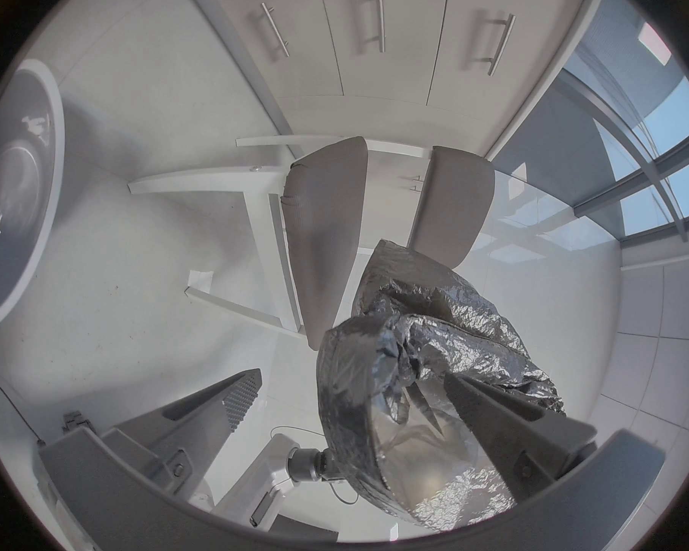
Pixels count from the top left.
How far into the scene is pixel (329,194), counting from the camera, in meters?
Estimated at 0.24 meters.
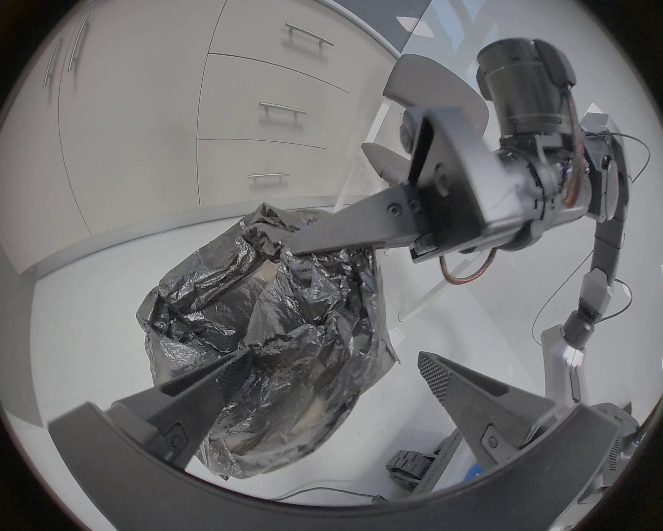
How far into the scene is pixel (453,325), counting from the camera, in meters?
Estimated at 0.77 meters.
